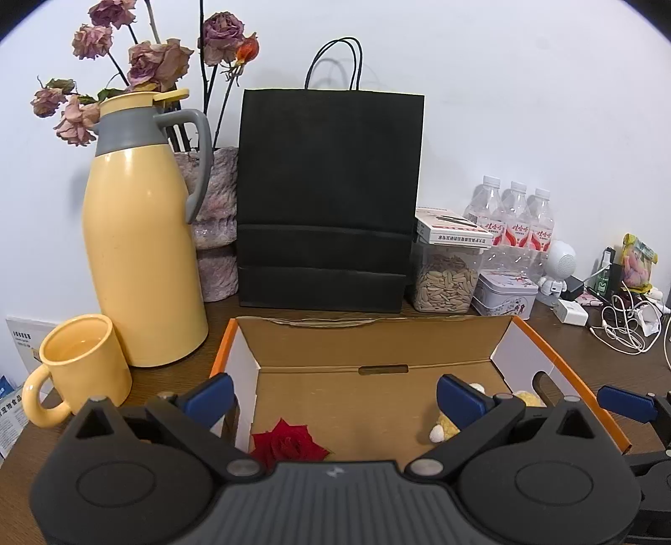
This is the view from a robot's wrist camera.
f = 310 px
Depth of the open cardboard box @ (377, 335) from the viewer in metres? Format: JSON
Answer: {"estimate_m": 0.330}
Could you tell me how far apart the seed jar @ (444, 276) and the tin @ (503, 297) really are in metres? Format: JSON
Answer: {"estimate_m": 0.112}
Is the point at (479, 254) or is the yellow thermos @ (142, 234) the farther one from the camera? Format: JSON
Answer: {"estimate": "point at (479, 254)"}
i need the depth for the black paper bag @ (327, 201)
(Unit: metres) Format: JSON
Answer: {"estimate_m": 0.413}
